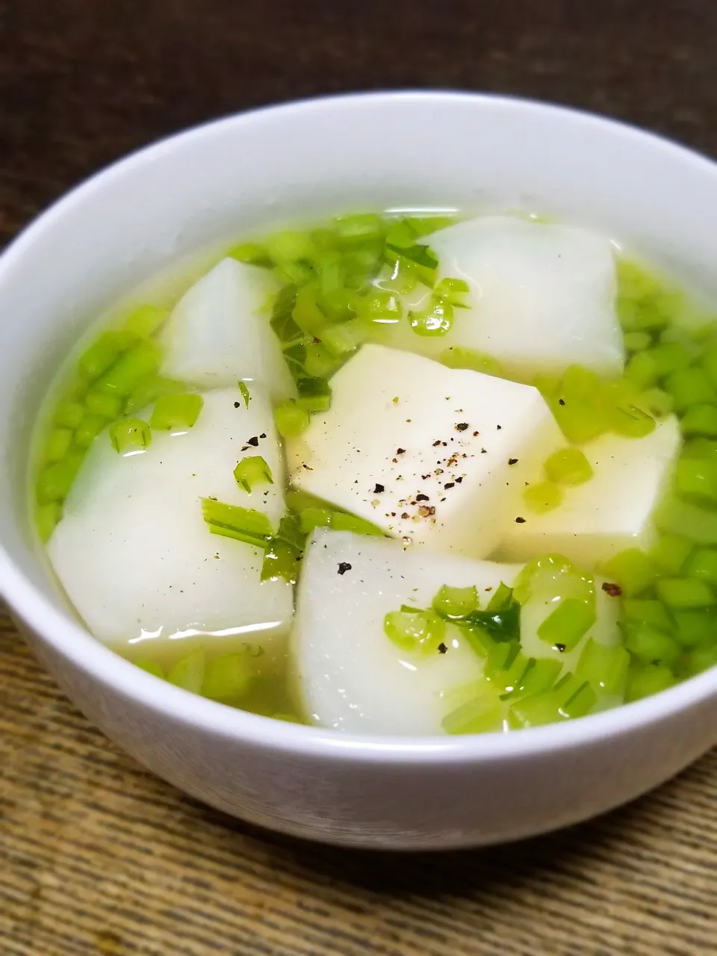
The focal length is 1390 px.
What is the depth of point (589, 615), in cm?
19.1
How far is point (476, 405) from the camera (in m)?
0.212
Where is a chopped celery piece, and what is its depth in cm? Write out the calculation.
Pixel: (237, 522)
Opposite edges: (202, 508), (270, 535)
Size in the image = sqrt((270 - 202)**2 + (535 - 508)**2) = 73 px
Real size ~ 1.1 cm
Distance = focal length * real size / size in the image = 1390 * 1.1 / 73 = 20.9 cm
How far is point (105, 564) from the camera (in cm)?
19.7
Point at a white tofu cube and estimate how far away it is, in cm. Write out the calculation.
Pixel: (427, 448)
Opposite edges: (305, 433), (540, 466)
Size in the image = sqrt((540 - 305)**2 + (466 - 433)**2) = 237 px
Real size ~ 3.6 cm
Distance = focal length * real size / size in the image = 1390 * 3.6 / 237 = 21.1 cm
